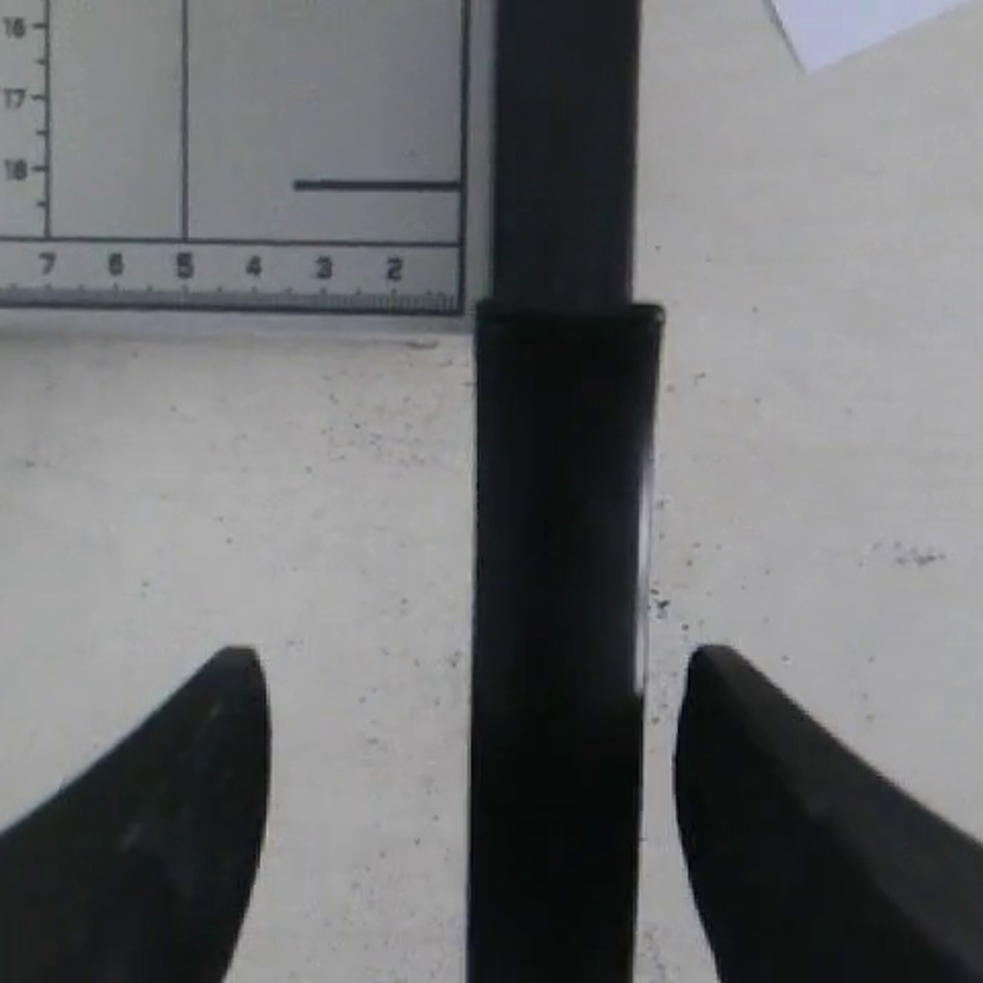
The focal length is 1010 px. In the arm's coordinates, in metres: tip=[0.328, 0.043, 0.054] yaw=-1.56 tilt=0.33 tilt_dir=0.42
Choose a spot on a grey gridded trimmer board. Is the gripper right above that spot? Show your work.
Grey gridded trimmer board: at (103, 164)
Spot straight below the gripper: (475, 716)
Offset right in the picture ~ -0.058 m
Offset up in the picture ~ 0.070 m
Picture right, in the arm's axes = (cos(yaw), sin(yaw)) = (cos(-1.56), sin(-1.56)) = (0.011, -1.000)
Picture up, in the arm's axes = (-sin(yaw), cos(yaw)) = (1.000, 0.011)
Move = offset right * picture right + offset up * picture up = -0.058 * (0.011, -1.000) + 0.070 * (1.000, 0.011) = (0.069, 0.059) m
New position = tip + move = (0.328, 0.043) + (0.069, 0.059) = (0.397, 0.102) m
Length of the move = sqrt(0.069**2 + 0.059**2) = 0.091 m
Lined up (within 0.02 m)? 0.091 >= 0.02, so no
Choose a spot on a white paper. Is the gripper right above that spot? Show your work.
White paper: at (826, 31)
Spot straight below the gripper: (475, 716)
Offset right in the picture ~ 0.049 m
Offset up in the picture ~ 0.100 m
Picture right, in the arm's axes = (cos(yaw), sin(yaw)) = (cos(-1.56), sin(-1.56)) = (0.011, -1.000)
Picture up, in the arm's axes = (-sin(yaw), cos(yaw)) = (1.000, 0.011)
Move = offset right * picture right + offset up * picture up = 0.049 * (0.011, -1.000) + 0.100 * (1.000, 0.011) = (0.101, -0.048) m
New position = tip + move = (0.328, 0.043) + (0.101, -0.048) = (0.429, -0.005) m
Length of the move = sqrt(0.101**2 + (-0.048)**2) = 0.112 m
Lined up (within 0.02 m)? 0.112 >= 0.02, so no
